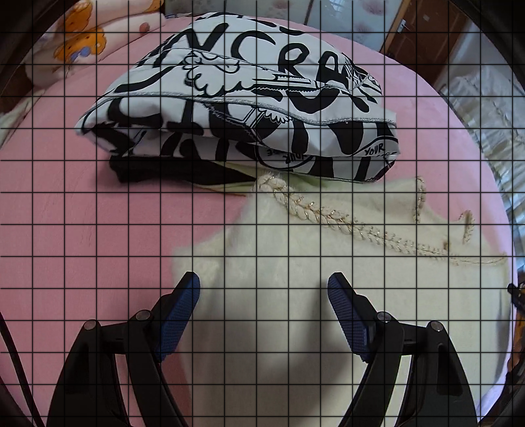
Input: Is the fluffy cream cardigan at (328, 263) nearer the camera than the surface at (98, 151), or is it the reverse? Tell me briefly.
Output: The fluffy cream cardigan at (328, 263) is closer.
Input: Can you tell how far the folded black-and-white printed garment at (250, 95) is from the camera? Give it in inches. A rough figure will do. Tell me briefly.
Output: About 5in from the camera.
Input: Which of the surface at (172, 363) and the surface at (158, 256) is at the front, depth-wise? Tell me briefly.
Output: Should be the surface at (172, 363).
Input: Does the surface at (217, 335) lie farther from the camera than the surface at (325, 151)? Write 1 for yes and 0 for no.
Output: 0
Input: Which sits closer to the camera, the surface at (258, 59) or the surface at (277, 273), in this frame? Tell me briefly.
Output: The surface at (277, 273), by the look of it.
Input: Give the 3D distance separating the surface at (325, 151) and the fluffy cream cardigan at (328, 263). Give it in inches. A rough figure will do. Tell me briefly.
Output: They're about 3in apart.
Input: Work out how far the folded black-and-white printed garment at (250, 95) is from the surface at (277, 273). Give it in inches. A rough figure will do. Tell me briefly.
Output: Close to 5in.
